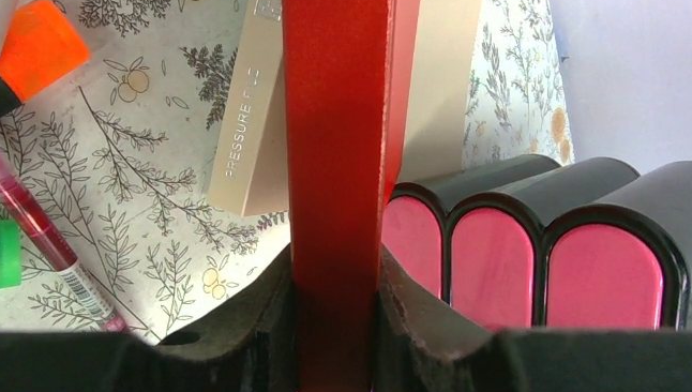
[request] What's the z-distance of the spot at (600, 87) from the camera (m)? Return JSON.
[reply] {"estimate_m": 0.527}
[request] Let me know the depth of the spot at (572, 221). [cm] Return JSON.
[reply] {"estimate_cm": 23.3}
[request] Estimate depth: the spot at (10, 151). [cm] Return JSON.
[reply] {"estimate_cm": 17.7}
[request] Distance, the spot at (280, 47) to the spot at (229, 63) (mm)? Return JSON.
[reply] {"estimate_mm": 47}
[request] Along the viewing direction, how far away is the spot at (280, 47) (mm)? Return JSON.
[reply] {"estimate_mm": 205}
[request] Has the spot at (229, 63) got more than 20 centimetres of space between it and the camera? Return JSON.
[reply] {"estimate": true}
